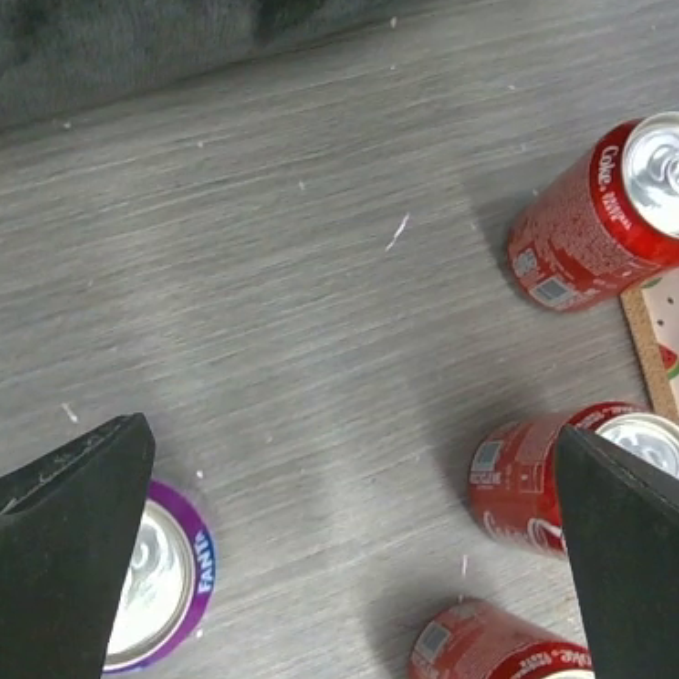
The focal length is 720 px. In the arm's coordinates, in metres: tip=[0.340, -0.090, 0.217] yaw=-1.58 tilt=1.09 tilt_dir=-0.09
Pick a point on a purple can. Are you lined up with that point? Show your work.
Purple can: at (168, 583)
Spot straight below the gripper: (285, 470)
Gap right in the image: about -0.043 m
Gap up in the image: about -0.040 m
Image right, in the arm's axes = (cos(yaw), sin(yaw)) = (cos(-1.58), sin(-1.58)) = (-0.009, -1.000)
Image up, in the arm's axes = (-sin(yaw), cos(yaw)) = (1.000, -0.009)
Move = gap right * image right + gap up * image up = -0.043 * (-0.009, -1.000) + (-0.040) * (1.000, -0.009) = (-0.040, 0.043) m
Goal = tip + move = (0.340, -0.090) + (-0.040, 0.043) = (0.300, -0.047) m
Distance to move = sqrt((-0.040)^2 + 0.043^2) = 0.059 m
Lined up (within 0.02 m)? 0.059 >= 0.02, so no
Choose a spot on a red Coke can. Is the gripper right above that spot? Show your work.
Red Coke can: at (513, 495)
Spot straight below the gripper: (285, 470)
Gap right in the image: about 0.089 m
Gap up in the image: about -0.012 m
Image right, in the arm's axes = (cos(yaw), sin(yaw)) = (cos(-1.58), sin(-1.58)) = (-0.009, -1.000)
Image up, in the arm's axes = (-sin(yaw), cos(yaw)) = (1.000, -0.009)
Move = gap right * image right + gap up * image up = 0.089 * (-0.009, -1.000) + (-0.012) * (1.000, -0.009) = (-0.013, -0.089) m
Goal = tip + move = (0.340, -0.090) + (-0.013, -0.089) = (0.327, -0.179) m
Distance to move = sqrt((-0.013)^2 + (-0.089)^2) = 0.090 m
Lined up (within 0.02 m)? 0.090 >= 0.02, so no
